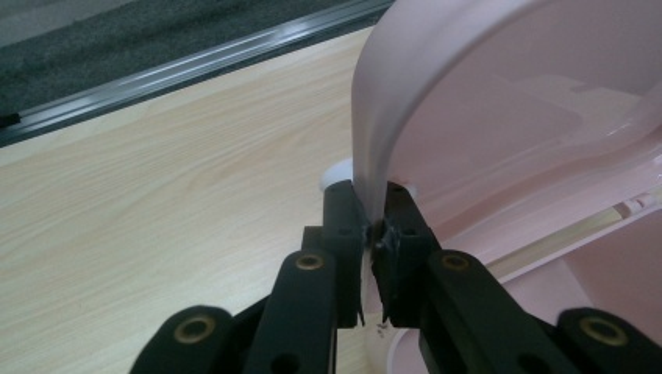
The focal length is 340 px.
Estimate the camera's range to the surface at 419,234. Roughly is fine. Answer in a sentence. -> Measured from the camera, the surface at 419,234 is 0.08 metres away.
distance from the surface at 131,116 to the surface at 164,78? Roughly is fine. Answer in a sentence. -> The distance of the surface at 131,116 from the surface at 164,78 is about 0.87 metres.
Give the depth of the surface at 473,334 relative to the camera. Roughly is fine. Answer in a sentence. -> The range from the camera to the surface at 473,334 is 0.05 metres.
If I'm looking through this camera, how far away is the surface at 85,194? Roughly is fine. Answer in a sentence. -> The surface at 85,194 lies at roughly 0.32 metres from the camera.
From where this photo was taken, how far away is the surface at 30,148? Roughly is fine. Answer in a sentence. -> The surface at 30,148 appears at a camera distance of 0.33 metres.
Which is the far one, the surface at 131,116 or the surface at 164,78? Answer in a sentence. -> For the surface at 131,116 versus the surface at 164,78, the deeper object is the surface at 164,78.
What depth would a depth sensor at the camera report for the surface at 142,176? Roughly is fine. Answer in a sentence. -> The photo places the surface at 142,176 at a depth of 0.33 metres.
